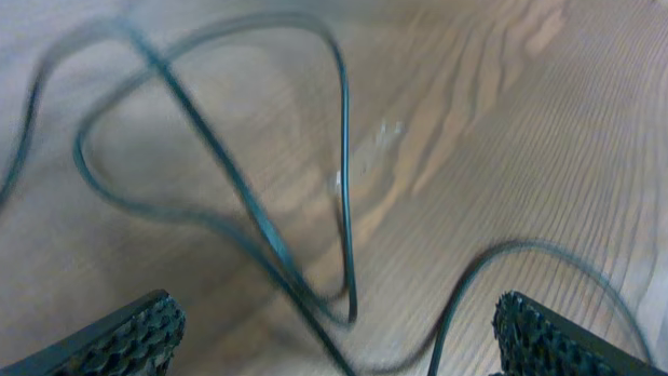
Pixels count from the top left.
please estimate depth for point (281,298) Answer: roughly 199 mm
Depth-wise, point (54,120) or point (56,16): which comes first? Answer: point (54,120)
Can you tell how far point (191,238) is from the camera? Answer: roughly 208 mm
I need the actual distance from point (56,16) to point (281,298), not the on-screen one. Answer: roughly 281 mm
